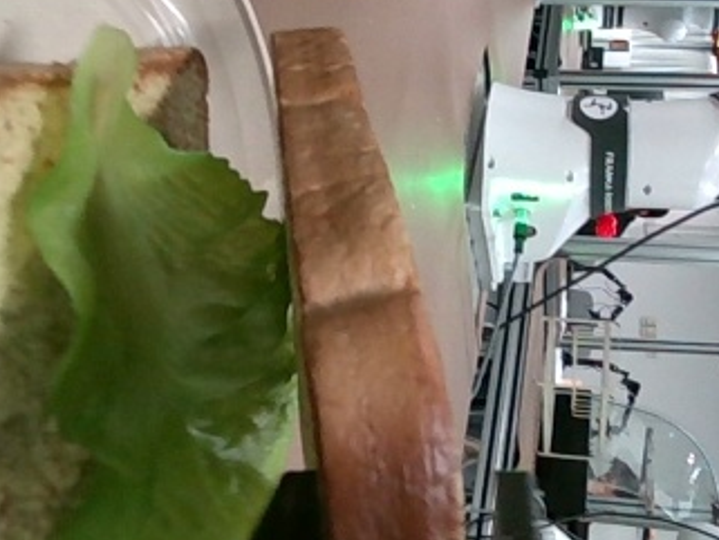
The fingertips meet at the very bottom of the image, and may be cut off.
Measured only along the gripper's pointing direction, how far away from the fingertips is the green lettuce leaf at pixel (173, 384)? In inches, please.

0.7 in.

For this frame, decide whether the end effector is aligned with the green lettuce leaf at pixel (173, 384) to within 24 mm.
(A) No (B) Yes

A

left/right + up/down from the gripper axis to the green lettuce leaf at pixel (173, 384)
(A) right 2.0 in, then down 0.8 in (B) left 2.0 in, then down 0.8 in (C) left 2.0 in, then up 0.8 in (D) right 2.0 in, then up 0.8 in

C

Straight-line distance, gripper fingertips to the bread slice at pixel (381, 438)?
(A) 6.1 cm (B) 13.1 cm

A

